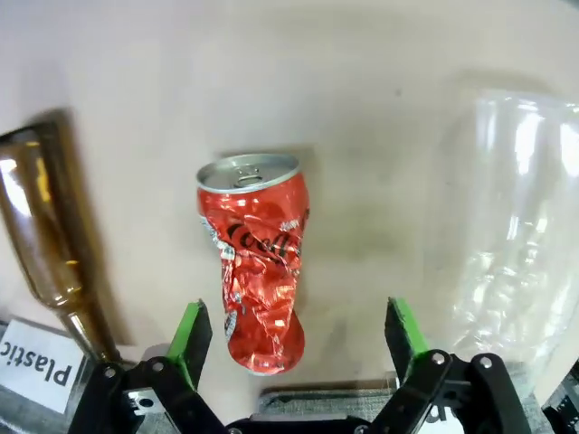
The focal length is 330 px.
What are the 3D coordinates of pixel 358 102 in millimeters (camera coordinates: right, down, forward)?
(37, -66, 169)

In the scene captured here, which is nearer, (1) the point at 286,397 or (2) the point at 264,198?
(2) the point at 264,198

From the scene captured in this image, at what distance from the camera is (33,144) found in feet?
0.471

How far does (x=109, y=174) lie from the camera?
0.618 ft

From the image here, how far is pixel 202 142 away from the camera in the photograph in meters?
0.180

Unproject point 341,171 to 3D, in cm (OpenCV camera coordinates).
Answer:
(2.9, -3.0, 18.5)

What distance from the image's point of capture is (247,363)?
18.0cm

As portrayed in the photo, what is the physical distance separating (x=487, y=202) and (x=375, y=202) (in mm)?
78

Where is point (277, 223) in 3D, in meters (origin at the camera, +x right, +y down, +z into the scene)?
(-0.006, 0.000, 0.147)

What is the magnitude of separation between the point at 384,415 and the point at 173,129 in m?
0.173

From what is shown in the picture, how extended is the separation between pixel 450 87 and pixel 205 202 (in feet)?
0.485

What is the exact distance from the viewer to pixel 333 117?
0.172 meters

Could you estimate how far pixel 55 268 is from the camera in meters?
0.170

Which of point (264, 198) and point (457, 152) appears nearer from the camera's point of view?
point (264, 198)

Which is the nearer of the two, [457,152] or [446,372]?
[446,372]

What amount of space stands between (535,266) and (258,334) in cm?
21.4

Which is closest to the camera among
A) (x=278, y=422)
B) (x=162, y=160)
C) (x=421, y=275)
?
(x=278, y=422)

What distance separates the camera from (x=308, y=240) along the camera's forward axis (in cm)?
20.3

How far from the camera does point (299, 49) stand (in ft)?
0.519

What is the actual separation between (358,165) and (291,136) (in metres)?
0.041

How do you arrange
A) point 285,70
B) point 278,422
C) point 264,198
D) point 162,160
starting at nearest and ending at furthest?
point 278,422, point 264,198, point 285,70, point 162,160

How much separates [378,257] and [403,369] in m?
0.107

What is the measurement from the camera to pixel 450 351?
24.3 centimetres
